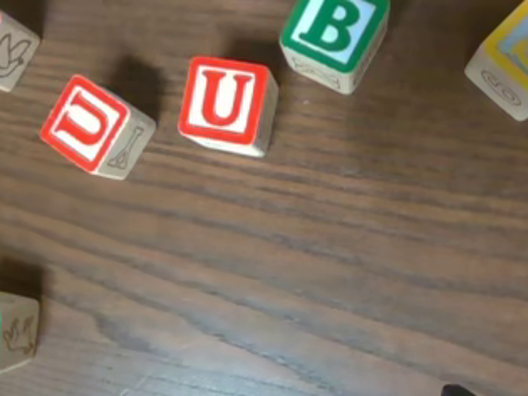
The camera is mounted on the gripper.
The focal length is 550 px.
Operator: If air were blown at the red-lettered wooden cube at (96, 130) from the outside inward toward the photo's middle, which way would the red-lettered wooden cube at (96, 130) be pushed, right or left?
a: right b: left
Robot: a
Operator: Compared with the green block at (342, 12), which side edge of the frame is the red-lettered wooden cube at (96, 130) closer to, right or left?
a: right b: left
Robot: b
